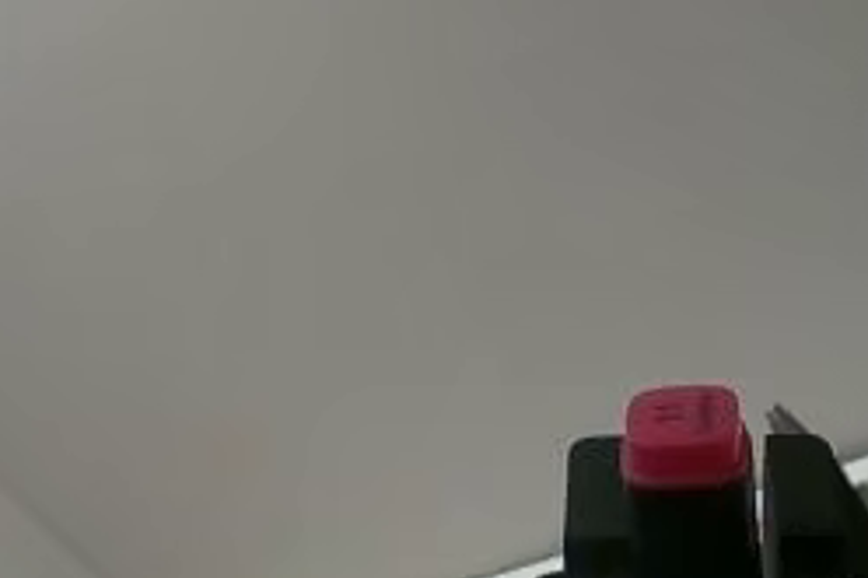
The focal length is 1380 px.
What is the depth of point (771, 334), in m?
0.566
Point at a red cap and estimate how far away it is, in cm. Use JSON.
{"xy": [687, 443], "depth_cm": 14.7}
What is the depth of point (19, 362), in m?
0.851
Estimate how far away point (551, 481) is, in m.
0.689
